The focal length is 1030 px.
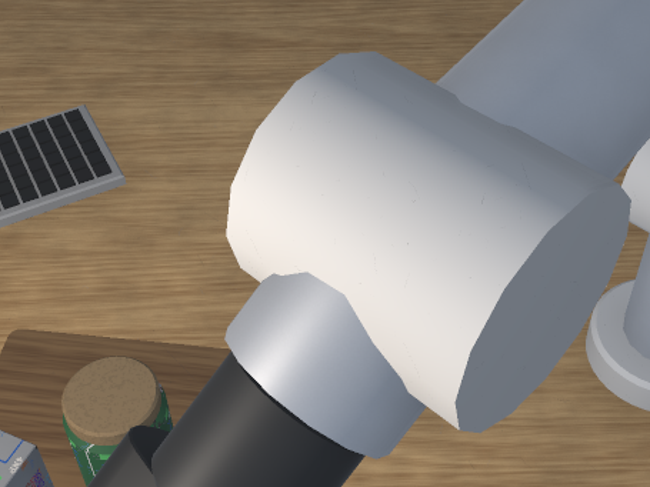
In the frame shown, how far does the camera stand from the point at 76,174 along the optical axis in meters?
1.033

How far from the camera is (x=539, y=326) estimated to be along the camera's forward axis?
1.104ft

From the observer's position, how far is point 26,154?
1056 millimetres

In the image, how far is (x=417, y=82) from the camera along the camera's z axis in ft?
1.164

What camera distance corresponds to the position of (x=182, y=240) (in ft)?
3.252

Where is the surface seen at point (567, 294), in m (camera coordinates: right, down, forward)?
(0.081, 0.017, 0.342)

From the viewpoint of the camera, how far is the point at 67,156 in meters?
1.053

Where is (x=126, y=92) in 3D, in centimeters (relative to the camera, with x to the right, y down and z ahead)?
(-22.2, -17.0, 114.9)

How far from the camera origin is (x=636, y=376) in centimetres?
82.8

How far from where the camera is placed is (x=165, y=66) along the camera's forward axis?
46.43 inches

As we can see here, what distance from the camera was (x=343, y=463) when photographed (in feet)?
1.150

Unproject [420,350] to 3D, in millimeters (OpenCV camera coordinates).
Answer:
(29, 33, 314)
